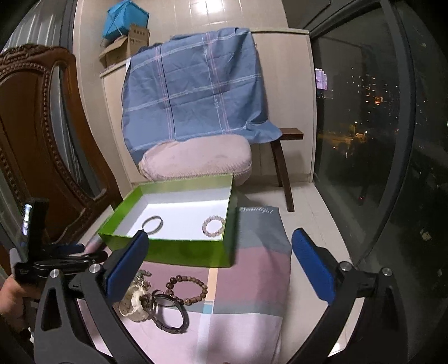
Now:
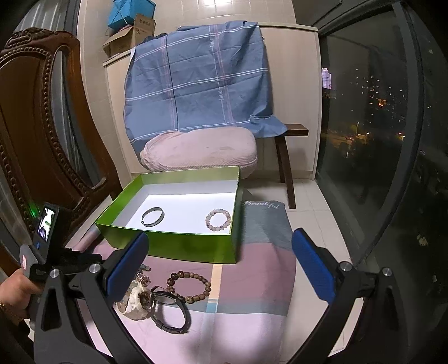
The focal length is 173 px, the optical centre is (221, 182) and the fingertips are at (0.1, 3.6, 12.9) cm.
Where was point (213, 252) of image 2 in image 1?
[209, 257]
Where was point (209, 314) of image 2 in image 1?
[205, 315]
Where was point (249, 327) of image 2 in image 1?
[244, 326]
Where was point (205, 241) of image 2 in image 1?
[201, 247]
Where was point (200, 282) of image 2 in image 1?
[197, 285]
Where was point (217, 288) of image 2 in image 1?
[213, 290]
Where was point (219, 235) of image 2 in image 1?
[214, 240]
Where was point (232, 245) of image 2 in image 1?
[227, 250]
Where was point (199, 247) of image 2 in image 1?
[196, 253]
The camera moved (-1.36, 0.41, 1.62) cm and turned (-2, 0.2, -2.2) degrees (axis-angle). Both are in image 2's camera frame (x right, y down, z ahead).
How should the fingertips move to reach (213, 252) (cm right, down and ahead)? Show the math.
Match in image 1: (209, 257)
Lens distortion: small
With the camera's turn undone = (209, 257) rotated by (2, -0.2, 2.2) degrees = (206, 249)
Shift in x = 206 - 213 = -7 px, too small to triangulate
Depth by eye: about 24.2 cm
Right of the camera: about -1.1 cm
Down from the camera: about 10.5 cm
Offset = (right, down, depth) - fingertips = (-1.1, 10.5, 24.2) - (0.1, 3.6, 12.9) = (-1.2, 6.9, 11.3) cm
Between the fingers? no
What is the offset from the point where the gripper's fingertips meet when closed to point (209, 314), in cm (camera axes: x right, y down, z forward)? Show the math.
Match in image 1: (205, 315)
Lens distortion: too large to triangulate
Depth by eye: about 18.3 cm
Right of the camera: about -1.6 cm
Down from the camera: about 18.0 cm
Offset = (right, down, depth) - fingertips = (-1.6, 18.0, 18.3) - (0.1, 3.6, 12.9) = (-1.7, 14.4, 5.4) cm
Between the fingers? no
